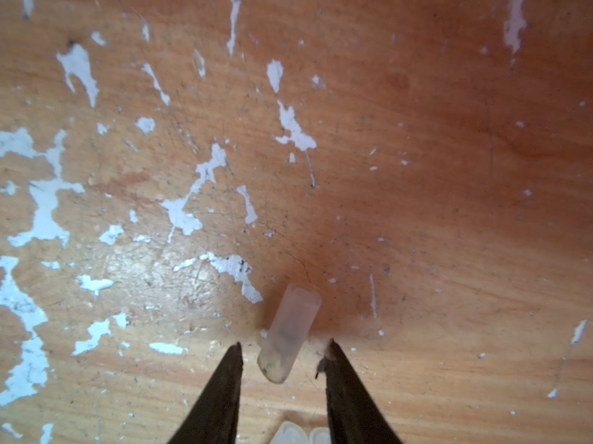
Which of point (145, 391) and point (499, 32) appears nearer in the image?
point (499, 32)

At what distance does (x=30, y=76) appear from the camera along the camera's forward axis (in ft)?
0.272

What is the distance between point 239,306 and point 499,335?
0.406ft

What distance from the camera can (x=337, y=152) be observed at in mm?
99

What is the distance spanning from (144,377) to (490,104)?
18.4 centimetres

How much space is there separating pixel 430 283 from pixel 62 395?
0.579 feet

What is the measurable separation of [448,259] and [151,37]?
5.67 inches

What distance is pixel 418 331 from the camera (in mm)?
121

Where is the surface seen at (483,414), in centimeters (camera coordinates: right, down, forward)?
(9.6, 9.3, 13.6)

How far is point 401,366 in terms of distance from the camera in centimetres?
12.5

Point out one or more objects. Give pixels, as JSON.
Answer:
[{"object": "clear pen cap", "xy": [291, 334]}]

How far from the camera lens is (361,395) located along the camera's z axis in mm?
70

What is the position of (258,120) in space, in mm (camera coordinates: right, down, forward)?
(-15, -36, 94)

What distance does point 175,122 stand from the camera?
91 millimetres

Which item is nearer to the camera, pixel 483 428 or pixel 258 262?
pixel 258 262

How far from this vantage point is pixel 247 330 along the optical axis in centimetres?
11.3

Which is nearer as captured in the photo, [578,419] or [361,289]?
[361,289]

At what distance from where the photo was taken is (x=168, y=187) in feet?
0.315
